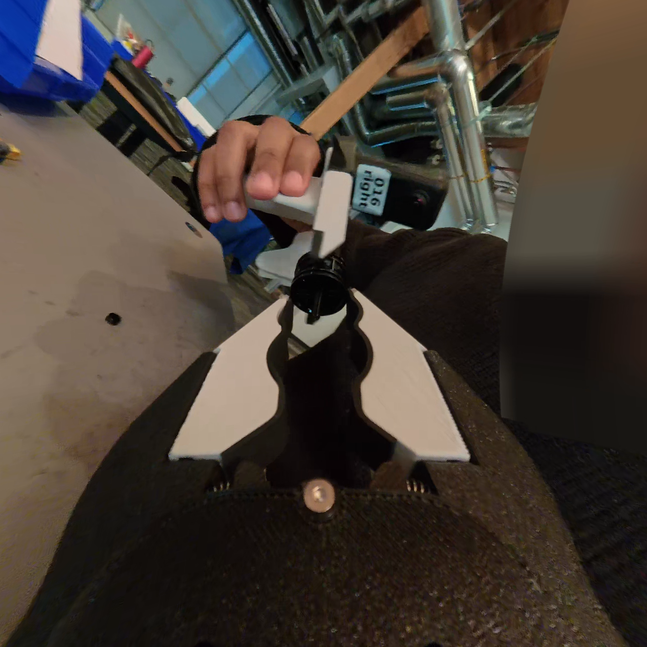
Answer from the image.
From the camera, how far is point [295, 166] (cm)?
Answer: 17.1 cm
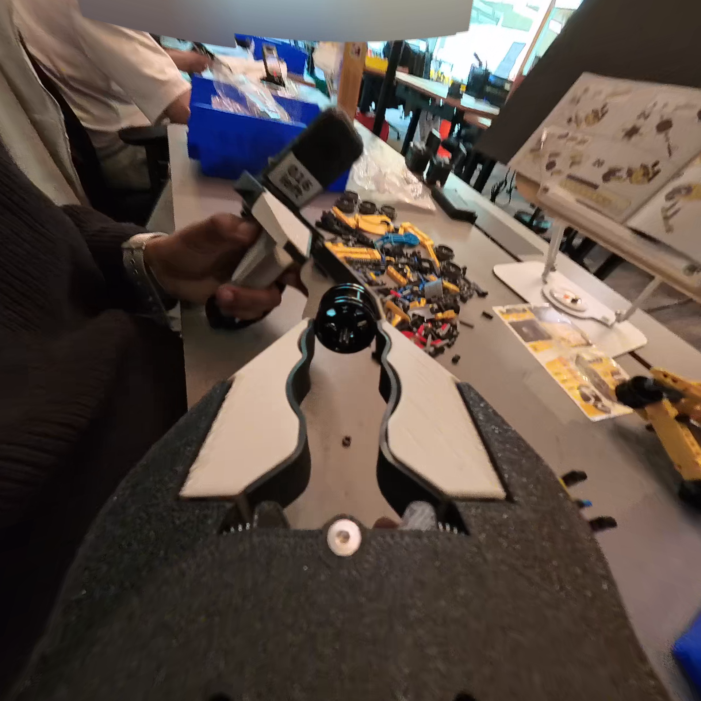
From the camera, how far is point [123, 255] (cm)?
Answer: 25.7 cm
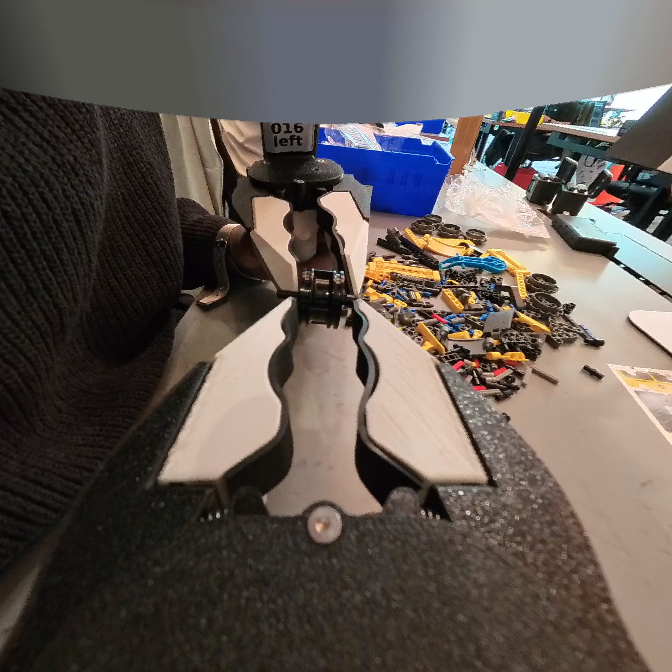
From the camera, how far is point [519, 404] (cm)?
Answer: 24.6 cm
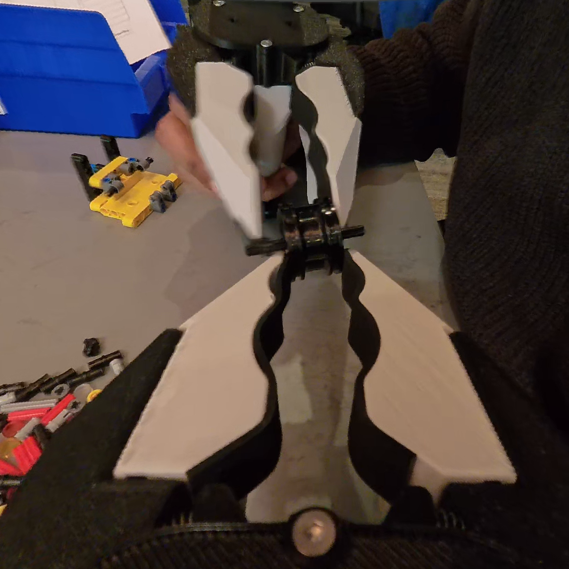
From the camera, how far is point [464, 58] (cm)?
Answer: 31.5 cm
